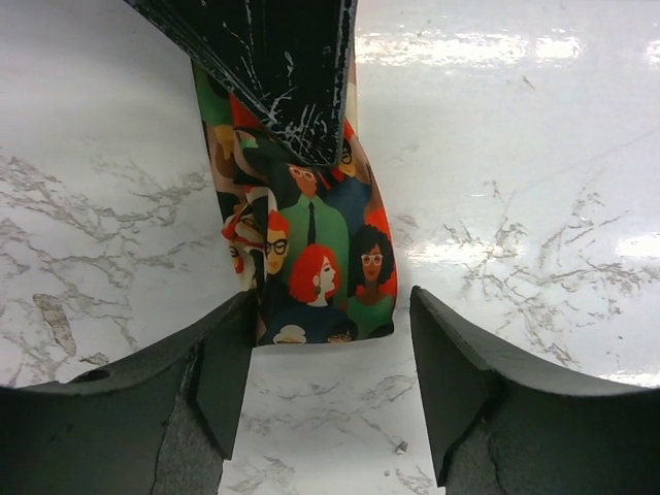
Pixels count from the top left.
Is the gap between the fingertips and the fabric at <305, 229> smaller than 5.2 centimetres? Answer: Yes
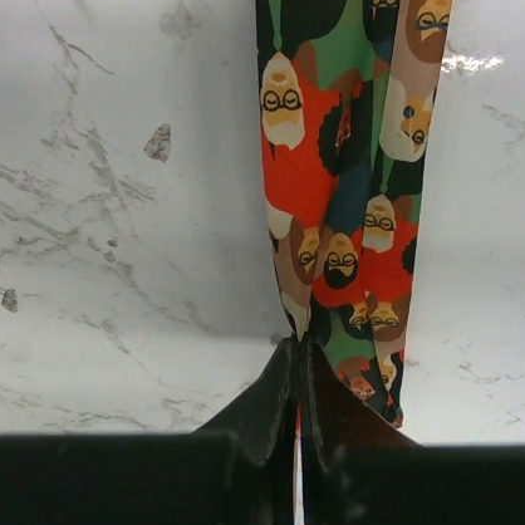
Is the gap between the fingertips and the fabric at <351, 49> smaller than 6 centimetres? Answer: No
